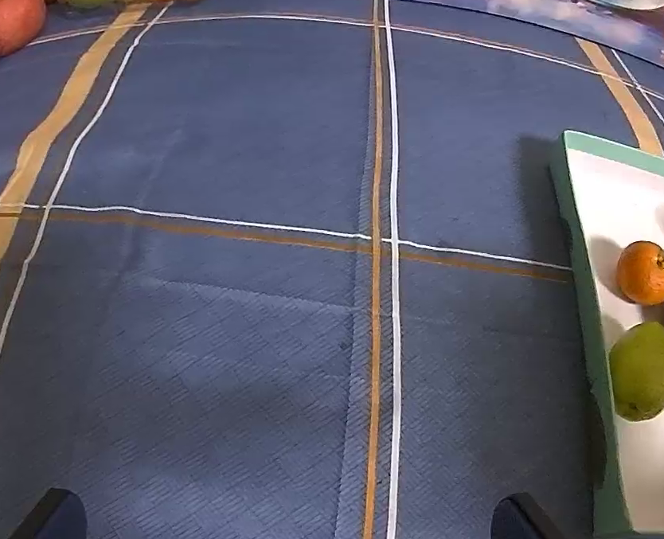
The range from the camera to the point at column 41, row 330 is 0.213 metres.
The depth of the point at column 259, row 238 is 0.248 metres.
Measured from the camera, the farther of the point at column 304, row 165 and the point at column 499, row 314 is the point at column 304, row 165.
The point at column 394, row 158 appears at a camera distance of 0.284 metres.
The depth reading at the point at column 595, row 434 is 0.193 metres.
